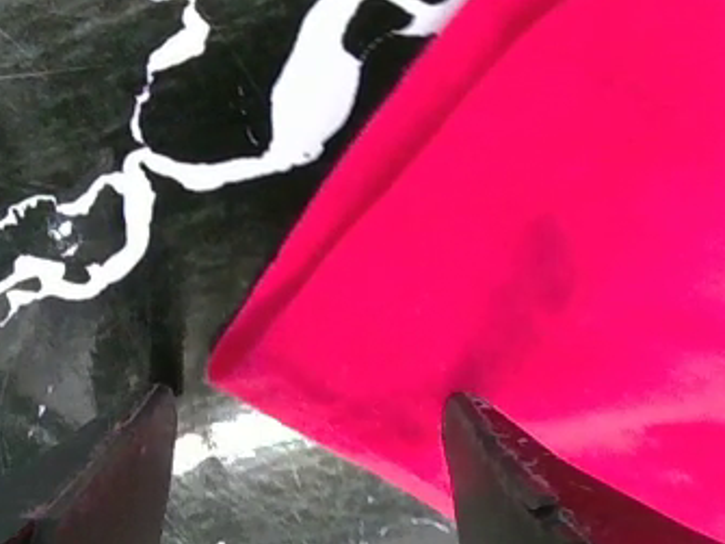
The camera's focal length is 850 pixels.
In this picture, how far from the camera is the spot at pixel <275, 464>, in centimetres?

about 16.1 cm

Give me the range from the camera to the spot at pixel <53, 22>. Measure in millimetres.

about 119 mm

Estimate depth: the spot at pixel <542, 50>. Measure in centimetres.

about 12.3 cm

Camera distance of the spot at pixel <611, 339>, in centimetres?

about 14.5 cm

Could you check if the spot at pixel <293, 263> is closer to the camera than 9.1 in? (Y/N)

Y

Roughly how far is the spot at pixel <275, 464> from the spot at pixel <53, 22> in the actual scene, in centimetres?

about 8.8 cm

